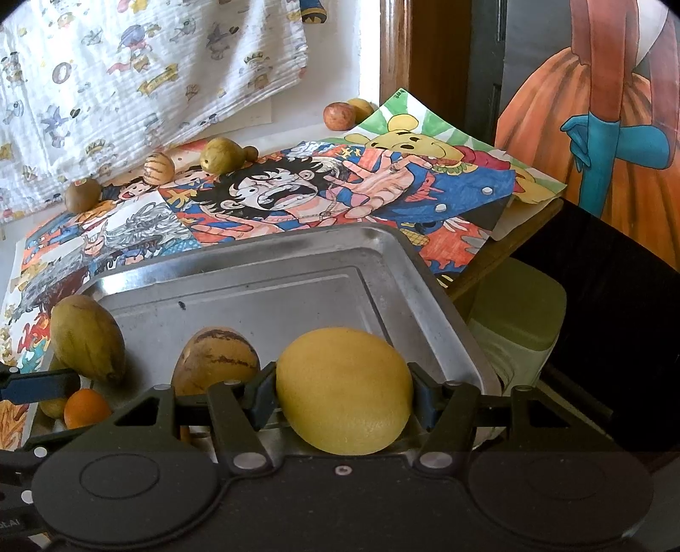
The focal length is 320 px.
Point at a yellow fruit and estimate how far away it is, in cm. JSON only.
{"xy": [343, 386], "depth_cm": 10.6}
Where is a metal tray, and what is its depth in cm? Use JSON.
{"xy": [277, 288], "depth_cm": 23.6}
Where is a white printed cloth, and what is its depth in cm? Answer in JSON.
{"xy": [154, 73], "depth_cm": 33.9}
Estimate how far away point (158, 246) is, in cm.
28.1
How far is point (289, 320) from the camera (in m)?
0.21
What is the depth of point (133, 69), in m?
0.31
